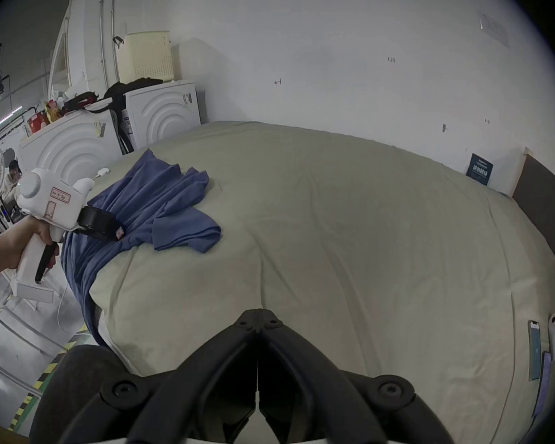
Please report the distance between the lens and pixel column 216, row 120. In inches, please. 53.0 inches.
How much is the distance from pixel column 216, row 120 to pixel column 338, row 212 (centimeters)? 139.7 centimeters.
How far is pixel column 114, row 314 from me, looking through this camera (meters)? 0.177 meters.
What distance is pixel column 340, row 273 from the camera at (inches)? 10.0 inches.
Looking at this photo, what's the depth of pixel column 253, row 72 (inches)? 39.9 inches.
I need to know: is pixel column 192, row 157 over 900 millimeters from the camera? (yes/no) No.
